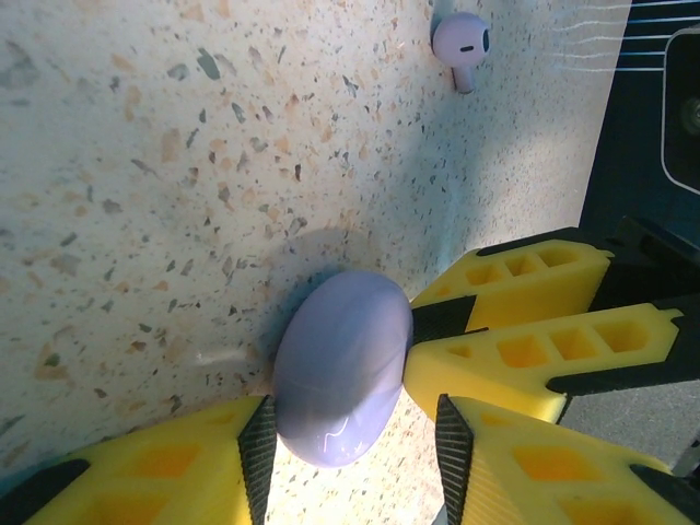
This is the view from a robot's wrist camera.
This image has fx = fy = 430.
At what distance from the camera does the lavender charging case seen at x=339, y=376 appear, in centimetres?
9.4 cm.
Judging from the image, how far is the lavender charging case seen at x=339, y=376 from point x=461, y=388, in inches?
1.2 in.
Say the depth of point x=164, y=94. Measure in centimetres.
6.5 cm.
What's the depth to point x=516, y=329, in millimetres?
108 mm.
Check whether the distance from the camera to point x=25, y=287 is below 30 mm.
No.
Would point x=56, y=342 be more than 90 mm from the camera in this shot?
No.
